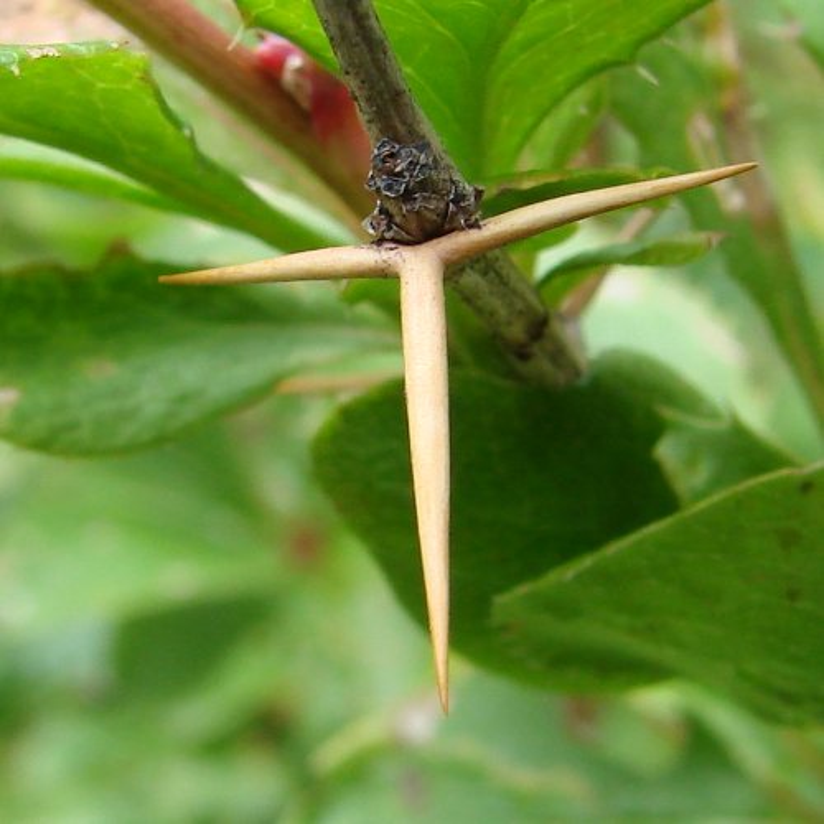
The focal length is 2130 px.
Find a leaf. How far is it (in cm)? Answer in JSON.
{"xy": [506, 480], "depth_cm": 8.8}
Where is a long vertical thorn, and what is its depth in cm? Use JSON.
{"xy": [429, 439], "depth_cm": 6.7}
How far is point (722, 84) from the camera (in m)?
0.112
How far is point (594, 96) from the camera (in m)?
0.089
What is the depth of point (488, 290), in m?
0.079
